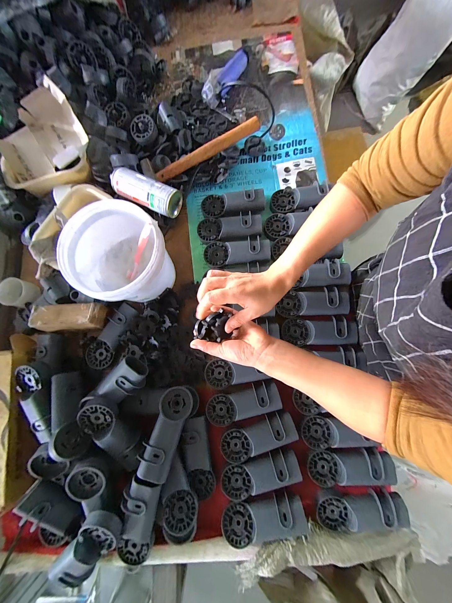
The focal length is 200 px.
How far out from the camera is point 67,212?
0.476 m

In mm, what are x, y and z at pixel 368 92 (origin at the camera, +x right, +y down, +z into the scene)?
(967, -1423, 1373)

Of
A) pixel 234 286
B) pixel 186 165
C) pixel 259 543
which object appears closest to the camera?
pixel 234 286

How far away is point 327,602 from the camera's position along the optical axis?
1.547 ft

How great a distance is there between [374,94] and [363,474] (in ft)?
7.013

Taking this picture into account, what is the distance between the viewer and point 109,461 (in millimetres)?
402

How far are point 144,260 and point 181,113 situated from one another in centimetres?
44.4

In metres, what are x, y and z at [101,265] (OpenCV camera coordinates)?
(-0.279, -0.082, 0.452)

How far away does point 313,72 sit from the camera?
39.27 inches

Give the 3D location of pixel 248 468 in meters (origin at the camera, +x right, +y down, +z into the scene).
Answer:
(0.047, 0.345, 0.417)

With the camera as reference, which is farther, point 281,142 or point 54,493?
point 281,142

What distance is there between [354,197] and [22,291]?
2.375 feet

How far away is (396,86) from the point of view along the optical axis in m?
1.340

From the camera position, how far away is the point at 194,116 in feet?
1.928

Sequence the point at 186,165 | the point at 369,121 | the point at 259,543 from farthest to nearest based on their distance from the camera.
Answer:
the point at 369,121 → the point at 186,165 → the point at 259,543

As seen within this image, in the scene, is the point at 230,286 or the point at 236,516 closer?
the point at 230,286

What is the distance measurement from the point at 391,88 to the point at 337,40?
67.1 centimetres

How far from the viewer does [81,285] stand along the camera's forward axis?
35.1 cm

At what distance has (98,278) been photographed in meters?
0.439

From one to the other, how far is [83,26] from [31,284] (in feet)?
2.300

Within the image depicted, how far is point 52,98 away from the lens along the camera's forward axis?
0.495 metres

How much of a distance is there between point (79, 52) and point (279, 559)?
122.8 cm
